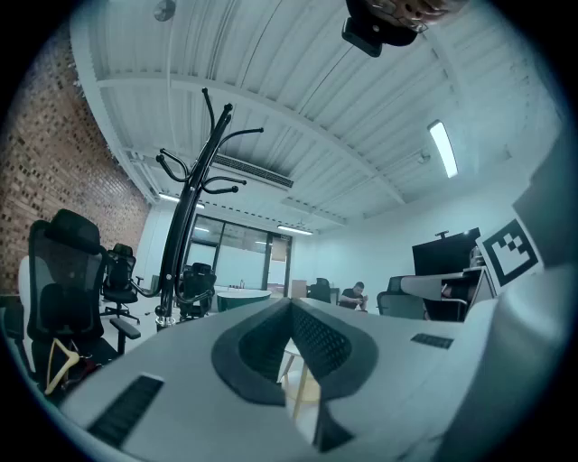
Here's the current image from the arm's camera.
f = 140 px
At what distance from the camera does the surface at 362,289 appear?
2.98 m

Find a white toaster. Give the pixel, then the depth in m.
I can't answer that: there isn't a white toaster in the photo.

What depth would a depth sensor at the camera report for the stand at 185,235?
0.46 m

